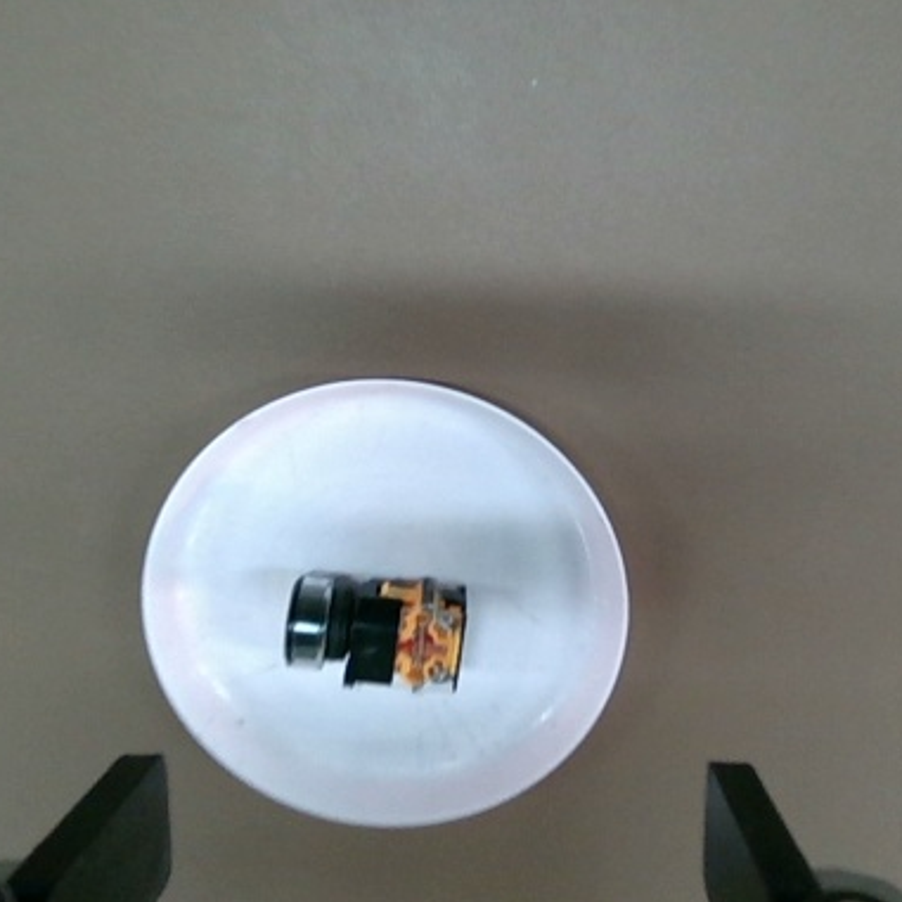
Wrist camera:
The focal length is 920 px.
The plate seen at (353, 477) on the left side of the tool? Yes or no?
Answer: Yes
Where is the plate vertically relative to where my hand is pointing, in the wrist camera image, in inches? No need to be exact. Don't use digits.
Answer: One inch up
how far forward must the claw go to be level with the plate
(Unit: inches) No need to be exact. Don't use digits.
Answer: Eight inches
